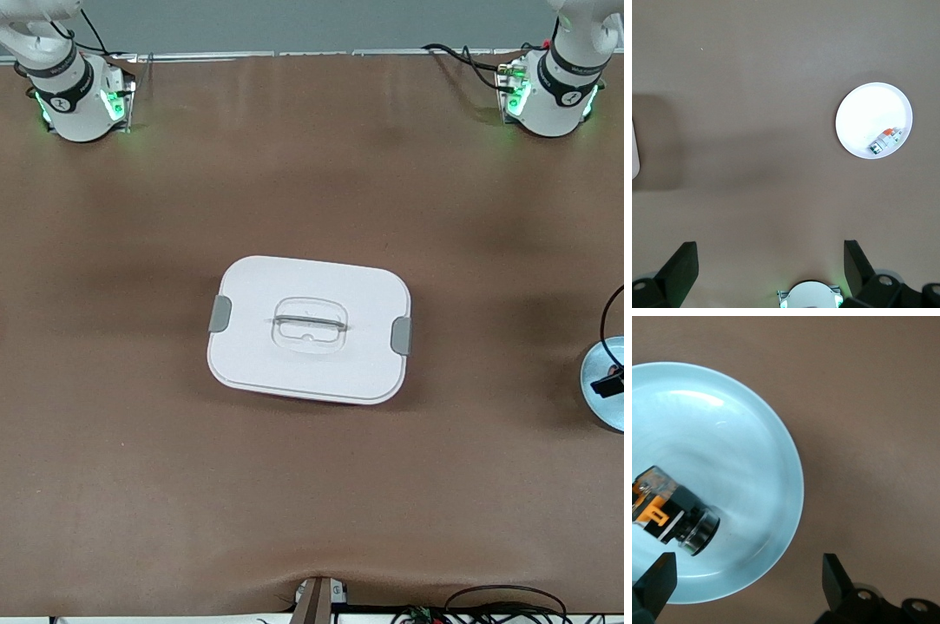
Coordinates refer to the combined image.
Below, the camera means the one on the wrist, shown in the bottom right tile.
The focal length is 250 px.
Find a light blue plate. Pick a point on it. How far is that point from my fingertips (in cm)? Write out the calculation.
Where the fingertips would meet: pixel (749, 566), depth ≈ 16.4 cm
Light blue plate: pixel (718, 412), depth ≈ 18.5 cm
Ahead = object depth - fingertip depth = 18.5 - 16.4 = 2.1 cm
Right of the fingertips ≈ -2.4 cm
Down from the fingertips ≈ -10.7 cm
Distance = sqrt(ahead^2 + right^2 + down^2) = sqrt(2.1^2 + (-2.4)^2 + (-10.7)^2) = 11.2 cm
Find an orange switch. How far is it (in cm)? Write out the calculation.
Pixel: (666, 511)
Edge pixels: (652, 535), (687, 488)
Apparent span = sqrt((687 - 652)^2 + (535 - 488)^2) = 59 px
True span ≈ 4.2 cm
Distance from the camera = focal length * true span / apparent span = 250 * 4.2 / 59 = 17.8 cm
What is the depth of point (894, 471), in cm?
21.4
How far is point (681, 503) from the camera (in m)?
0.174
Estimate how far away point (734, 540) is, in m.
0.210
